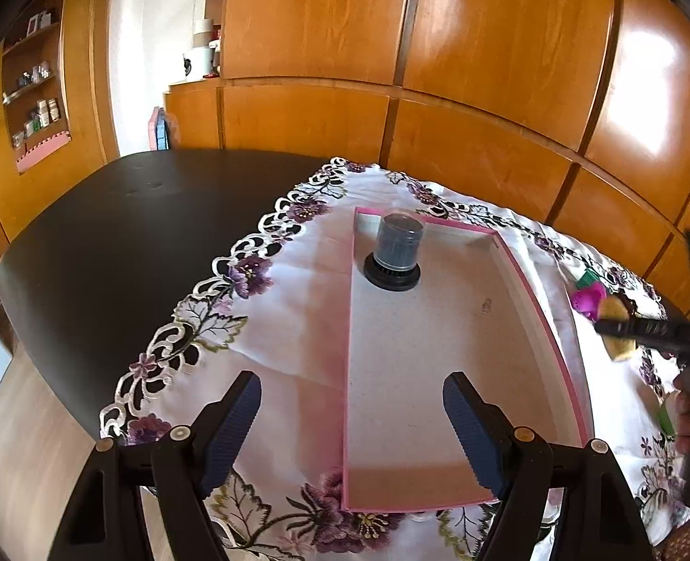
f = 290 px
distance from camera to point [492, 416] - 3.0 inches
viewer distance to point [464, 528] - 4.9 inches
point [142, 418] depth from viewpoint - 6.2 inches
point [286, 130] depth - 21.5 inches
point [134, 266] → point [464, 528] length - 16.1 inches
depth at point [134, 266] - 11.0 inches
